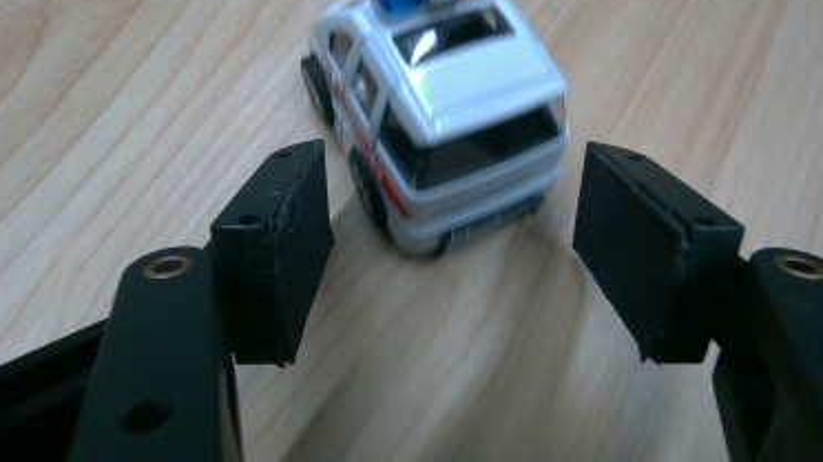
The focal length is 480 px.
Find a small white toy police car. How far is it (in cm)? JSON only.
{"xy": [436, 113], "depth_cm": 8.5}
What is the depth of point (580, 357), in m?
0.102
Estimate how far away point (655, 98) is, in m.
0.132
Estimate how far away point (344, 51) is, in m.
0.093
